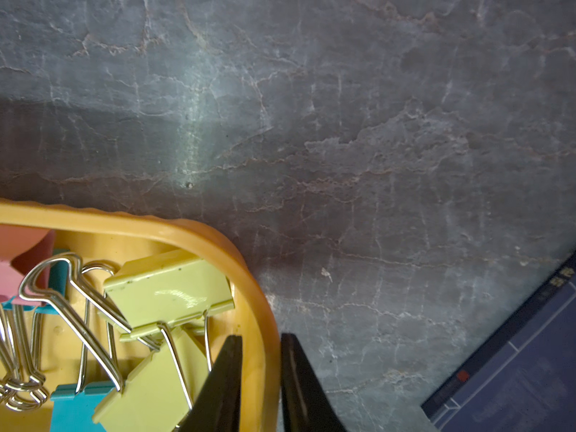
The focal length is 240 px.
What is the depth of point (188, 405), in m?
0.129
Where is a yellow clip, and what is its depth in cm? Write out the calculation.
Location: (166, 286)
Edges: (156, 254), (178, 325)
Apparent span = √((178 − 156)² + (325 − 254)²) = 74 px
Real span ≈ 3.5 cm
Distance from the camera = focal length × real span / apparent span = 240 × 3.5 / 74 = 11.4 cm
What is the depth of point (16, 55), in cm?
13.1
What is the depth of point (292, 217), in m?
0.147
